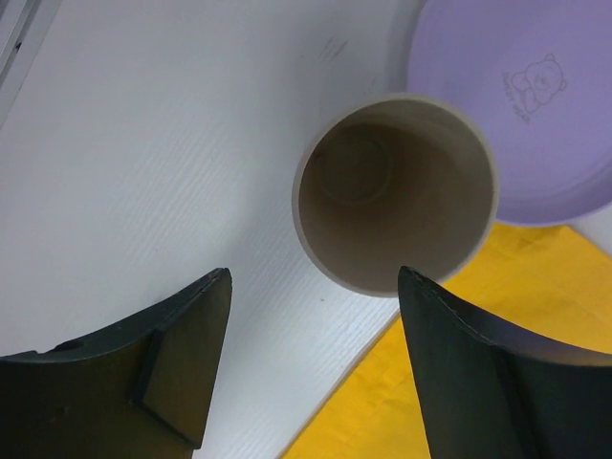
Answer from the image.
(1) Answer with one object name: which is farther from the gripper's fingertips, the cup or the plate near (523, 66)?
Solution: the plate
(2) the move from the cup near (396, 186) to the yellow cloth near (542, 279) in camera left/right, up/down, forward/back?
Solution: right by 13.1 centimetres; down by 7.1 centimetres; forward by 4.4 centimetres
